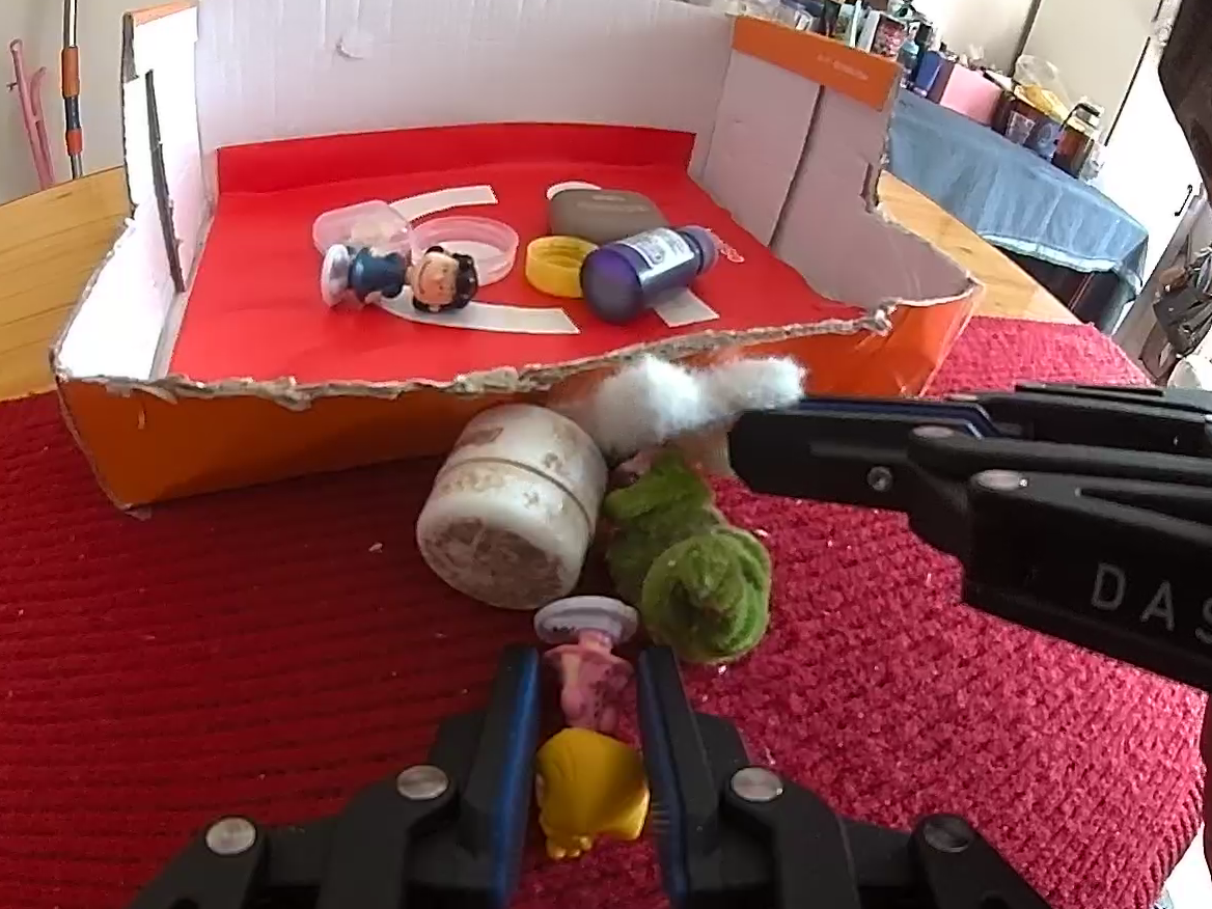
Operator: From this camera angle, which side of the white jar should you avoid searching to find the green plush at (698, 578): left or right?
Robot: Left.
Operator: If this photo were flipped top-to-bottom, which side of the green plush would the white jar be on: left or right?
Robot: Left.
